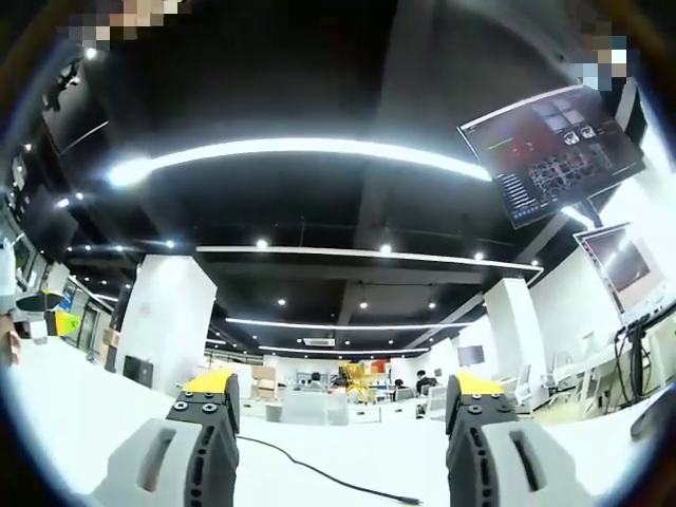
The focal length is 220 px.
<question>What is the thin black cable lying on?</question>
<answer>The white table</answer>
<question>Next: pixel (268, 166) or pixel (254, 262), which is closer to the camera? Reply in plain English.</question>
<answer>Depth-wise, of pixel (268, 166) and pixel (254, 262), the nearer is pixel (268, 166).</answer>
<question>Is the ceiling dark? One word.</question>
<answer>Yes</answer>
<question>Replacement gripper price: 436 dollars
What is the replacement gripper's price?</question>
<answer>The replacement gripper costs 436 dollars.</answer>
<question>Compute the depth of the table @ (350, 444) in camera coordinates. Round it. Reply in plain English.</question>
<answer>In camera coordinates, the table @ (350, 444) has a depth of 52cm.</answer>
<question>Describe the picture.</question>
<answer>A wide-angle view across a white table shows two gripper fingers with yellow parts, a black cable, and an office with monitors, desks and long ceiling lights.</answer>
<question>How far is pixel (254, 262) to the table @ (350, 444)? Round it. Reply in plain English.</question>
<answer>Pixel (254, 262) and the table @ (350, 444) are 342cm apart.</answer>
